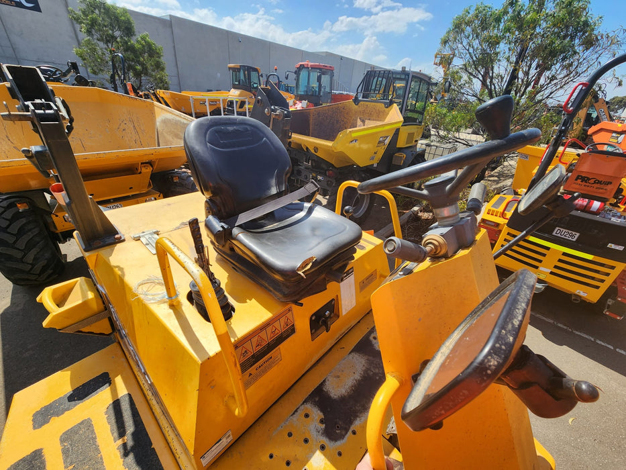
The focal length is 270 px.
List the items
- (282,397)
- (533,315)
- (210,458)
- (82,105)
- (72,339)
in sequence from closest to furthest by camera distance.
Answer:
1. (210,458)
2. (282,397)
3. (72,339)
4. (533,315)
5. (82,105)

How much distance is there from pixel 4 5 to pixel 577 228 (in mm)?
28445

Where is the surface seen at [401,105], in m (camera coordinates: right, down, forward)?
(2.07, -3.03, 6.40)

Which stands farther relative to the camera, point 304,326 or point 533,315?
point 533,315

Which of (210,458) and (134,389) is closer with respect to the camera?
(210,458)

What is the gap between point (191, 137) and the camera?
1.74m

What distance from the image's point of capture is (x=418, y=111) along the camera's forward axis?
674cm

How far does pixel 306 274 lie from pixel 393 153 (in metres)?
4.93

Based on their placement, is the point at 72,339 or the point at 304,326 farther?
the point at 72,339

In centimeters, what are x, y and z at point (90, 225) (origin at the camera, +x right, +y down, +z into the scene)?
(-146, -6, 181)

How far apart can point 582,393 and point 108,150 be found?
595cm

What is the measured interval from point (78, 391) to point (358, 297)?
1.83m

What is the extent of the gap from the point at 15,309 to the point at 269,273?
3371 mm

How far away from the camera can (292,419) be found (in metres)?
1.52

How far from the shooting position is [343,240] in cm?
167

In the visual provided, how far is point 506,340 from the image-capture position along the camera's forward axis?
50 centimetres

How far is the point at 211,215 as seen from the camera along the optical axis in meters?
1.67

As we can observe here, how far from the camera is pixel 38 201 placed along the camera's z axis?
9.97 ft

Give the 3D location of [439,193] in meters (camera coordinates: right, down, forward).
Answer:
(0.46, -0.15, 0.99)

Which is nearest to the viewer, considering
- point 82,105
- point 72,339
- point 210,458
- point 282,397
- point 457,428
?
point 457,428

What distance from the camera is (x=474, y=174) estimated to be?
95 cm

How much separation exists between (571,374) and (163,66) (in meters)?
23.3

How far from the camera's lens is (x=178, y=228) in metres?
2.14
